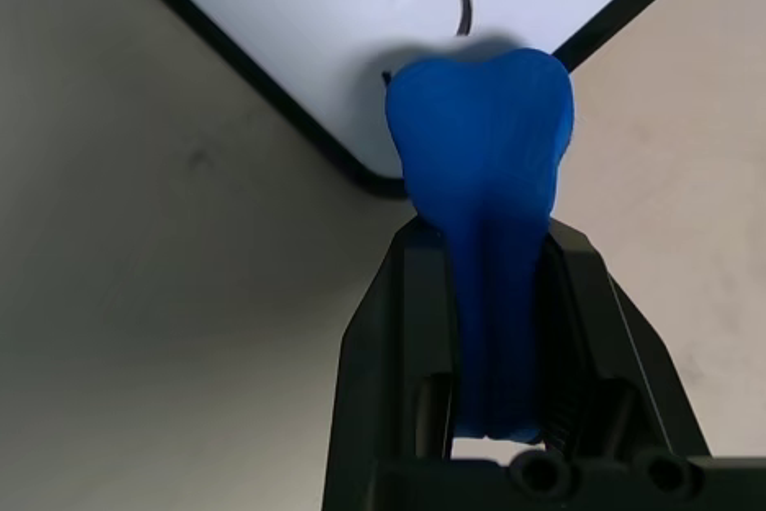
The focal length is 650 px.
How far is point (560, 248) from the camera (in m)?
0.11
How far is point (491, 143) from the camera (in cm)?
12.2
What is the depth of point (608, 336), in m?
0.10
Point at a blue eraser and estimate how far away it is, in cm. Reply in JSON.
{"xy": [483, 167], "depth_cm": 12.1}
